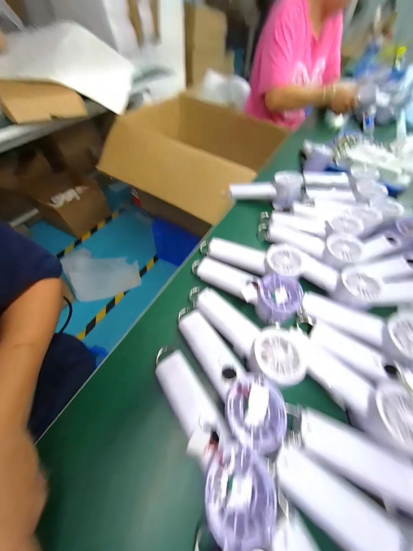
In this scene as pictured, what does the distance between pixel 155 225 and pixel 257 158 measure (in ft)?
2.648

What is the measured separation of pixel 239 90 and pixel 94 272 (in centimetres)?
167.3

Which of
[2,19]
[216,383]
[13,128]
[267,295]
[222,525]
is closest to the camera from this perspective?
[222,525]

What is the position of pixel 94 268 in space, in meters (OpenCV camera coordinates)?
(-0.653, -0.042, 1.055)

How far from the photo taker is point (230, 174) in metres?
0.703

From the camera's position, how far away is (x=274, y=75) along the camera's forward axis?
3.137 feet

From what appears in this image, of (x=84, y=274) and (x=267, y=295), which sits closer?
(x=267, y=295)

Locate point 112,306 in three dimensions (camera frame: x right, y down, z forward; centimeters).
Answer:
(-54.7, 17.9, 104.5)

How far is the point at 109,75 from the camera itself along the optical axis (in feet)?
2.914

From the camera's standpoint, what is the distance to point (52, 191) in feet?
4.860

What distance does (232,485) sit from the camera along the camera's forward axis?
6.95 inches

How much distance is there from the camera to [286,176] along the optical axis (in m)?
0.452

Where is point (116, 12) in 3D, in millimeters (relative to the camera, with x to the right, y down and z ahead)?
(-361, -1052, 723)

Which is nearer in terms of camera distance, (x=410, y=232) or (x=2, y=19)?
(x=410, y=232)

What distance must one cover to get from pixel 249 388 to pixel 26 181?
2048mm

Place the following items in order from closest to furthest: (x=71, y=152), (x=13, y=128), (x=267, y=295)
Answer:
(x=267, y=295) → (x=13, y=128) → (x=71, y=152)

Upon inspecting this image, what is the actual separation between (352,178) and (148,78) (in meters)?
1.179

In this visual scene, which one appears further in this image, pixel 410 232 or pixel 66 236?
pixel 66 236

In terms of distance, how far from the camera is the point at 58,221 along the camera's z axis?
1.176 metres

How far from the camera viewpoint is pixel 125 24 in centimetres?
75.9

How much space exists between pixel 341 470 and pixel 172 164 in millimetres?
875

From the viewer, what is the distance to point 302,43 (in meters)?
0.770

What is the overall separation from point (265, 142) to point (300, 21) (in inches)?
15.75
